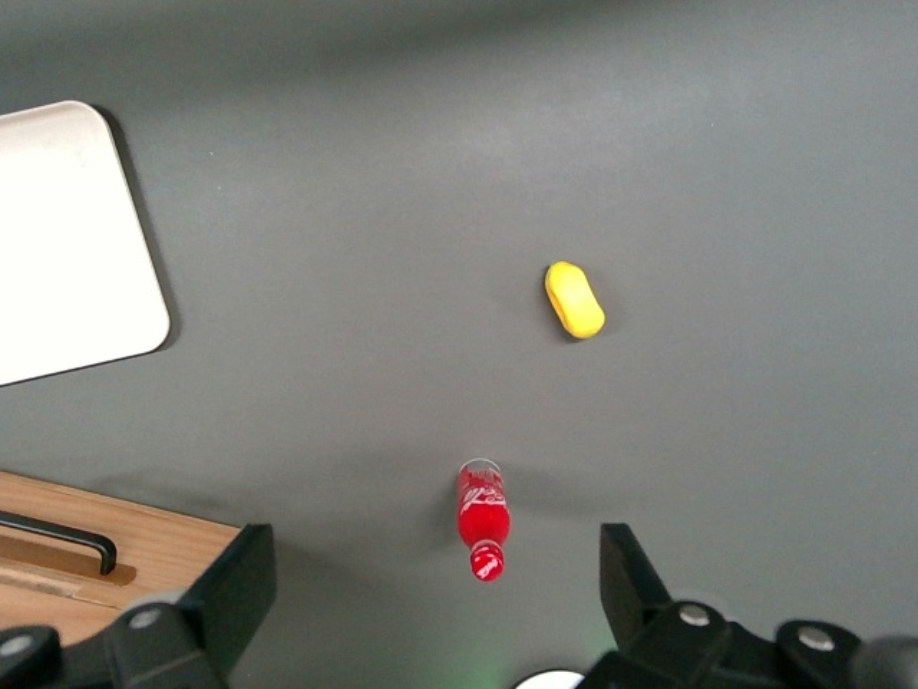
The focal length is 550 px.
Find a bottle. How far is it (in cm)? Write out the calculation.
Position in the image: (484, 517)
Opposite edges: (456, 520), (511, 520)
Size in the image = 511 − 456 = 55 px
Actual size ≈ 5.2 cm
Depth = focal length × actual size / size in the image = 550 × 5.2 / 55 = 52.0 cm
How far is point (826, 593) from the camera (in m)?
0.690
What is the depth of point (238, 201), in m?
0.589
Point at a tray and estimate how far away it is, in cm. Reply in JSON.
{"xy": [72, 246], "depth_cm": 59.0}
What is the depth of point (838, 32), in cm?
58.3
